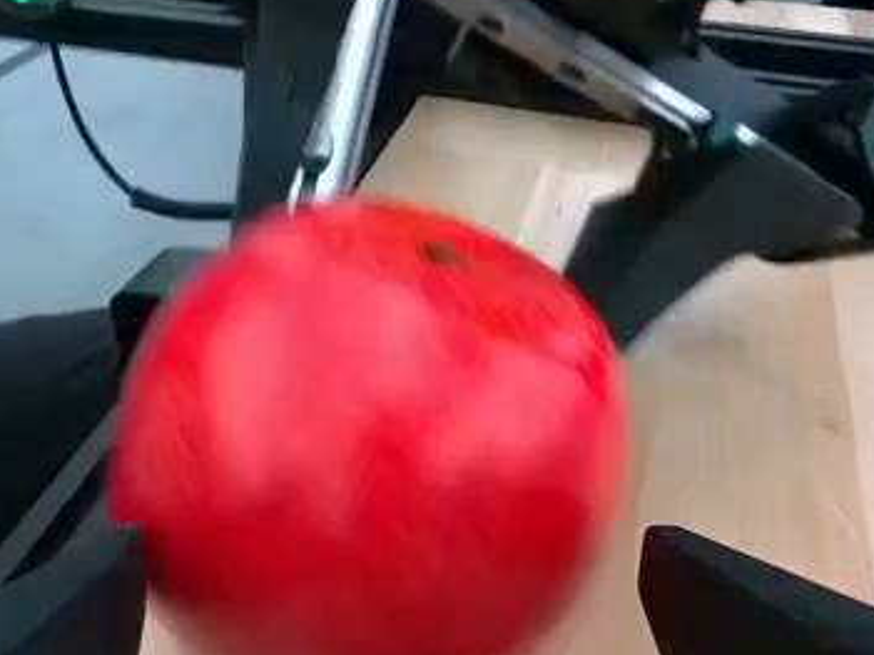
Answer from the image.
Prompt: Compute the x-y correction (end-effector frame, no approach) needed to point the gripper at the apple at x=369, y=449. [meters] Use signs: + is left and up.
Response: [0.006, 0.018]

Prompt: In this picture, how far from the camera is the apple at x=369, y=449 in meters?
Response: 0.095

